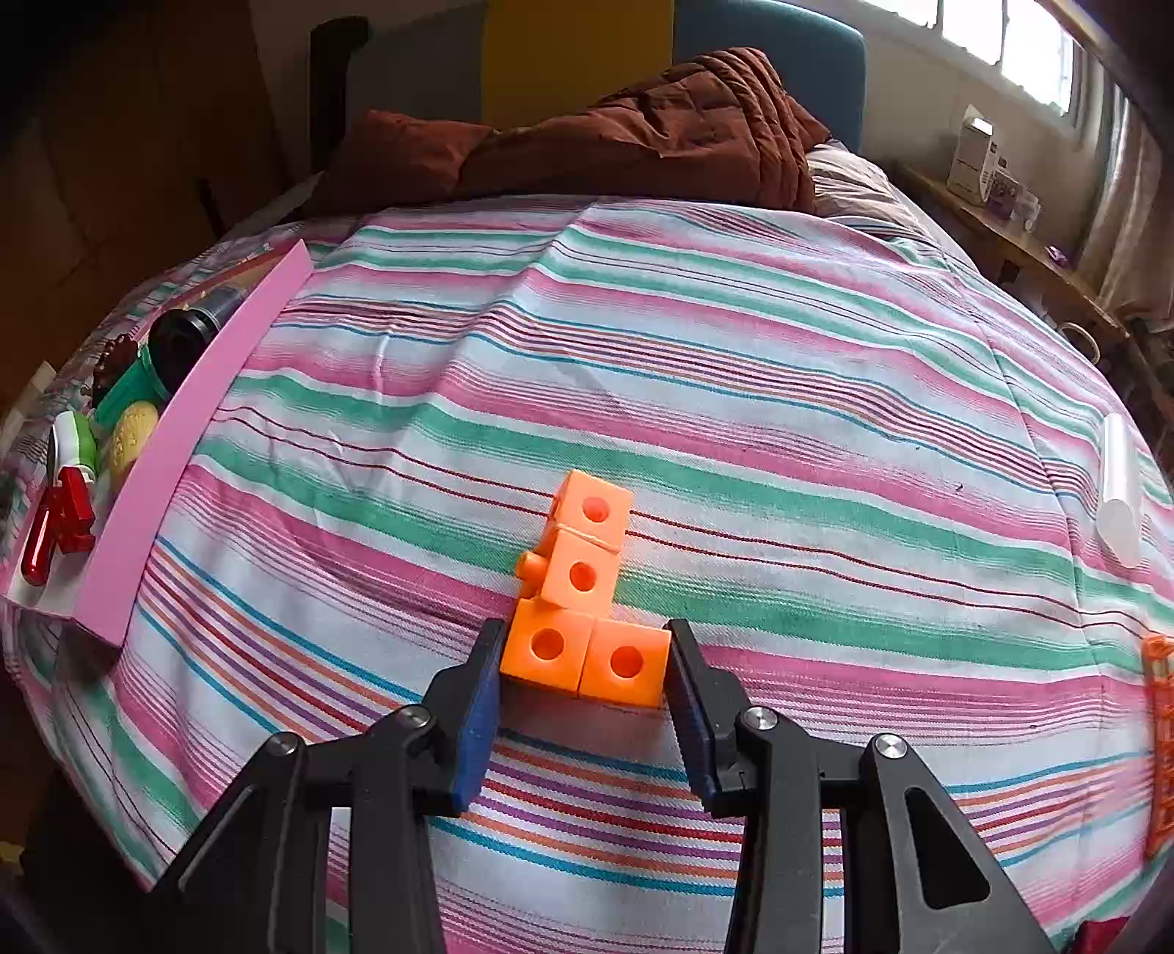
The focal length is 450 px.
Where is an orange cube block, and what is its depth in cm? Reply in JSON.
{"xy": [588, 505], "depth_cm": 12.5}
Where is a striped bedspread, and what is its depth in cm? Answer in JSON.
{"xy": [853, 445], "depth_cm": 16.4}
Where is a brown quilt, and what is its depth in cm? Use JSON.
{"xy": [646, 144], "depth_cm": 28.7}
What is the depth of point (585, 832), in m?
0.093
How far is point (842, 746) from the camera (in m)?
0.070
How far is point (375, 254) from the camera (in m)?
0.265
